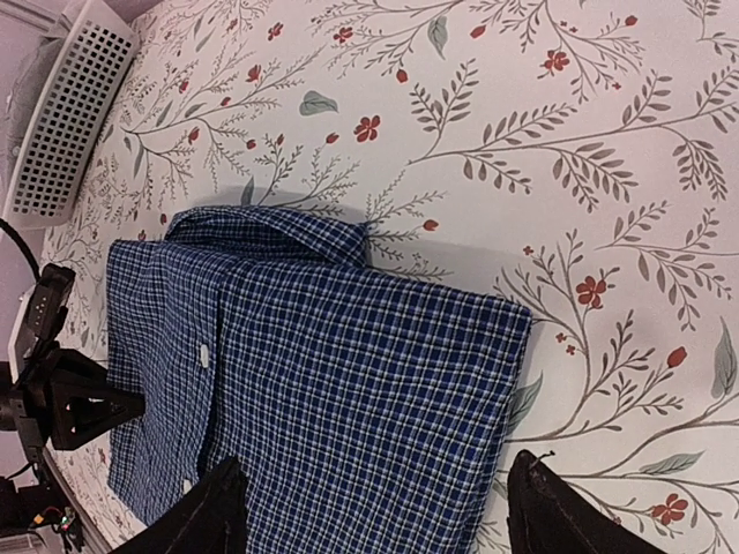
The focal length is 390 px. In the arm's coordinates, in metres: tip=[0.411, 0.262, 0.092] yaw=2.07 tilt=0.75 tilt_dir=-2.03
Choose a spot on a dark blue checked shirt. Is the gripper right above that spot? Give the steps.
Dark blue checked shirt: pixel (355, 386)
Where the gripper would land: (449, 426)
Offset right in the picture ≈ -0.040 m
Offset up in the picture ≈ 0.016 m
Picture right, in the arm's axes = (cos(yaw), sin(yaw)) = (cos(2.07), sin(2.07)) = (-0.479, 0.878)
Picture up, in the arm's axes = (-sin(yaw), cos(yaw)) = (-0.878, -0.479)
Move = offset right · picture right + offset up · picture up = -0.040 · (-0.479, 0.878) + 0.016 · (-0.878, -0.479) = (0.005, -0.043) m
Goal = tip + move = (0.411, 0.262) + (0.005, -0.043) = (0.416, 0.219) m
Distance to move = √(0.005² + (-0.043)²) = 0.043 m
Lined up (within 0.02 m)? 0.043 ≥ 0.02, so no
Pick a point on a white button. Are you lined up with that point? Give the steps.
White button: pixel (203, 346)
Where the gripper would land: (449, 426)
Offset right in the picture ≈ -0.131 m
Offset up in the picture ≈ 0.031 m
Picture right, in the arm's axes = (cos(yaw), sin(yaw)) = (cos(2.07), sin(2.07)) = (-0.479, 0.878)
Picture up, in the arm's axes = (-sin(yaw), cos(yaw)) = (-0.878, -0.479)
Move = offset right · picture right + offset up · picture up = -0.131 · (-0.479, 0.878) + 0.031 · (-0.878, -0.479) = (0.036, -0.130) m
Goal = tip + move = (0.411, 0.262) + (0.036, -0.130) = (0.447, 0.132) m
Distance to move = √(0.036² + (-0.130)²) = 0.135 m
Lined up (within 0.02 m)? 0.135 ≥ 0.02, so no
